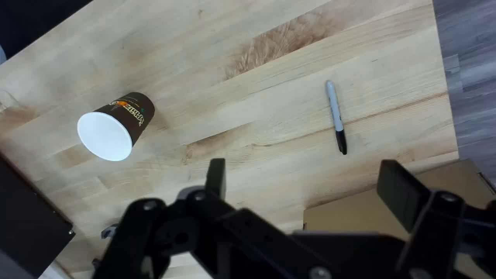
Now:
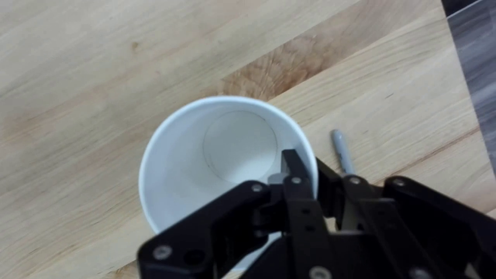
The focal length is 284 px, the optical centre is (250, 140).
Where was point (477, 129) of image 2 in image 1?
[445, 93]
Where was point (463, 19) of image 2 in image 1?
out of view
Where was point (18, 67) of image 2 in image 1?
[135, 21]
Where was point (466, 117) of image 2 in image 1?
[437, 82]
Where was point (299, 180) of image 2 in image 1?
on the gripper
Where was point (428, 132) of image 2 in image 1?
[402, 90]
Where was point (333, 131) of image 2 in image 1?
[327, 81]
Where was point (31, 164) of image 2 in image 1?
[143, 78]
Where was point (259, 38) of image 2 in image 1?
[280, 11]
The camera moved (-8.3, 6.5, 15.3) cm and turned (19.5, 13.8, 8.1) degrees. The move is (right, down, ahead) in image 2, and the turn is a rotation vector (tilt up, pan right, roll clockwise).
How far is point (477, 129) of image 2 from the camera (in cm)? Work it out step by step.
Match in image 1: (445, 93)
Lens distortion: small
Corrected for the turn = (445, 93) rotated by (-19.5, -13.8, -8.1) degrees = (355, 171)
Disparity in x = 355 − 477 = -122 px
Pixels from centre = 355 − 250 = 105 px
Depth = (focal length × move right − pixels from centre × move ahead) / disparity = (284 × (-8.3) − 105 × 15.3) / (-122) = (-2357.2 − 1606.5) / (-122) = -3963.7 / (-122) = 32.5 cm
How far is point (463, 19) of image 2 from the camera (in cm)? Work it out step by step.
Match in image 1: out of view, so can't triangulate
Estimated depth ≈ 116.9 cm
